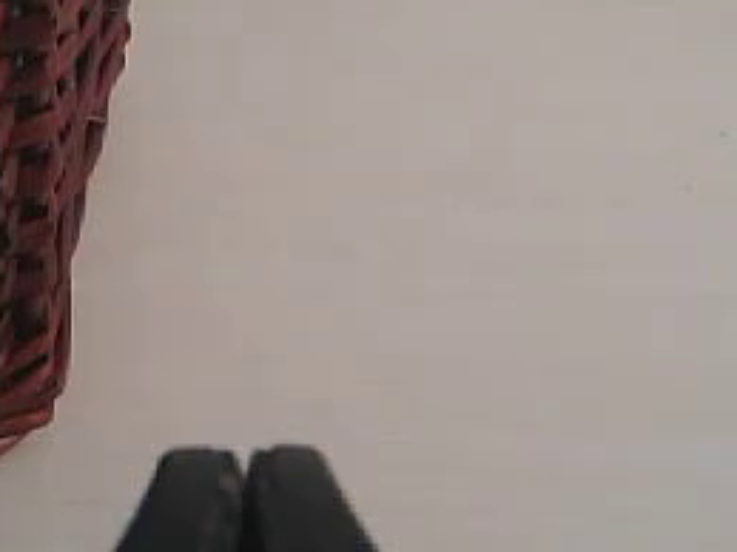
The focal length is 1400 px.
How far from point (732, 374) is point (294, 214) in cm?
13.5

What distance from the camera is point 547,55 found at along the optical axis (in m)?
0.527

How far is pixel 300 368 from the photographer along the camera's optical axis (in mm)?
384

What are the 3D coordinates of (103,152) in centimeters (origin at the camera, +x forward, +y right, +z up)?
(45.2, -8.6, 4.0)

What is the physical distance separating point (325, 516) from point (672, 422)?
29.3 centimetres

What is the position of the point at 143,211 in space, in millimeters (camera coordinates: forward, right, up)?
(431, -70, 20)

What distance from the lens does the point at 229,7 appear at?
535mm

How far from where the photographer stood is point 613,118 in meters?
0.498

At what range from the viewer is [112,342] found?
384 mm

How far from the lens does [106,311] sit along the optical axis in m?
0.394

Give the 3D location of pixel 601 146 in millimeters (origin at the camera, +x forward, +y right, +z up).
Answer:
(484, 79, 44)

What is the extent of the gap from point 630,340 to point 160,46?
0.206m

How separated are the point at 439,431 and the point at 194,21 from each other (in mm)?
220

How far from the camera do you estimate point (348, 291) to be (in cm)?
41.1

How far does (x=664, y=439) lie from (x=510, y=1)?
0.767 feet

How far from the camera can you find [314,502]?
107mm

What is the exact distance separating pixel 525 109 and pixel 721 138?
0.067 m

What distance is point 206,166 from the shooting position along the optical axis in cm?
45.2
